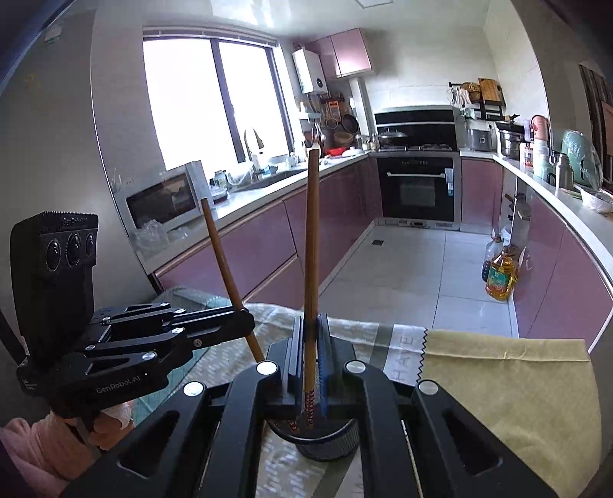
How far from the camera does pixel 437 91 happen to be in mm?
1673

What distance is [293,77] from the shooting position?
5.902ft

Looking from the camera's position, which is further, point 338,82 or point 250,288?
point 338,82

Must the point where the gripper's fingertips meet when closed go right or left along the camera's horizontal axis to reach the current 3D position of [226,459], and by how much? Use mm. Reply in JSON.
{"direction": "left", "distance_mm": 20}

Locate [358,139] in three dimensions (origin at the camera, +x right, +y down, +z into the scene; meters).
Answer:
(0.553, -1.381, 2.280)

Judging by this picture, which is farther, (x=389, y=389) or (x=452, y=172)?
(x=452, y=172)

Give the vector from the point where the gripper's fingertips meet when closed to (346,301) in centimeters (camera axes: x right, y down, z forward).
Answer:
(24.7, 20.2, 138.1)

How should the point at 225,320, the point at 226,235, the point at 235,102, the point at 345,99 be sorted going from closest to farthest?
1. the point at 225,320
2. the point at 226,235
3. the point at 235,102
4. the point at 345,99

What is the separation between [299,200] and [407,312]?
0.902 m

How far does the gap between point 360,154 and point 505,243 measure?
58.13 inches

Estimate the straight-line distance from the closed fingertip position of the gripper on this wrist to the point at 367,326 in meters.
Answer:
0.226

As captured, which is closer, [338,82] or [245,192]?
[245,192]

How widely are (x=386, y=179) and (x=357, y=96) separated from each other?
1.098 meters

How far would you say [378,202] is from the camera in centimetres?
226.1

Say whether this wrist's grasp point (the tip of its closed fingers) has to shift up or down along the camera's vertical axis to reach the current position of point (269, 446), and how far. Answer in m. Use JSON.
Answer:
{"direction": "down", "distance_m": 0.176}

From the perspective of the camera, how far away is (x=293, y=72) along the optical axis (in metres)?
1.784

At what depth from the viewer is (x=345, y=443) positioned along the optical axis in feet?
0.590

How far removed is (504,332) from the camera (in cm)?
92.9

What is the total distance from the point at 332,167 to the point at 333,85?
1.581 meters

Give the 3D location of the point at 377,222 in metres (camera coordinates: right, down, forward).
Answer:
(0.731, -0.447, 2.388)

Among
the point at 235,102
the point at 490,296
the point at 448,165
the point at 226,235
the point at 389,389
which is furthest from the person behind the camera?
the point at 448,165

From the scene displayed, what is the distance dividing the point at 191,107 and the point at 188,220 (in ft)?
3.327

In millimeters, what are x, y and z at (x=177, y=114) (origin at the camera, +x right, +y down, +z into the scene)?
(-858, -989, 1137)

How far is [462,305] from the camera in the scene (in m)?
1.204

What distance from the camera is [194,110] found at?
1.242 m

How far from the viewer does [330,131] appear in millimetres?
2314

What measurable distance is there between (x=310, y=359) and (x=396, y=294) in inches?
57.97
